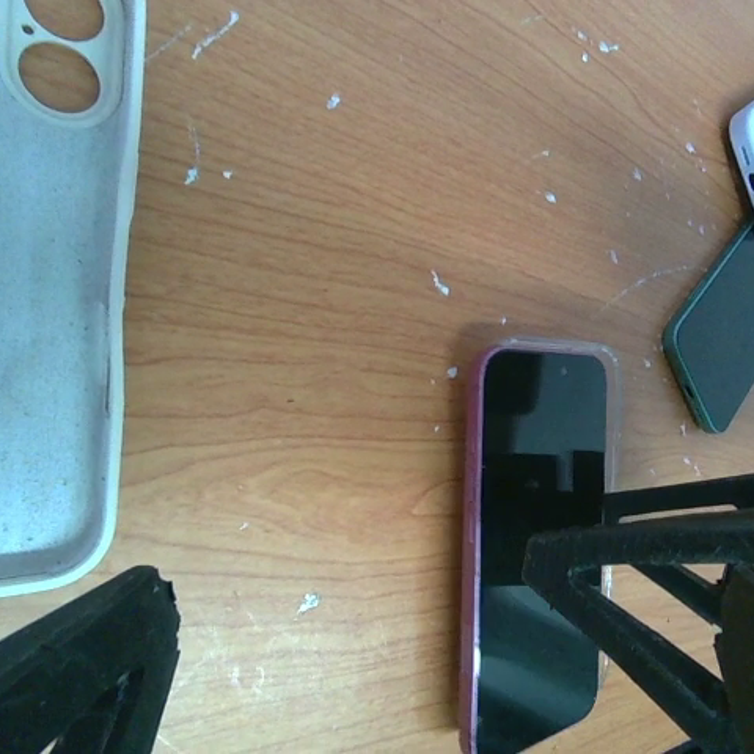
- To put the dark green phone seen at 734,321 at the image centre by turning the camera, should the camera turn right or left?
(A) left
(B) right
- B
- Which side of centre would the dark green phone seen at 734,321 appear on in a copy of this photo wrongly mirrored left-to-right once, right or left?
(A) right
(B) left
- B
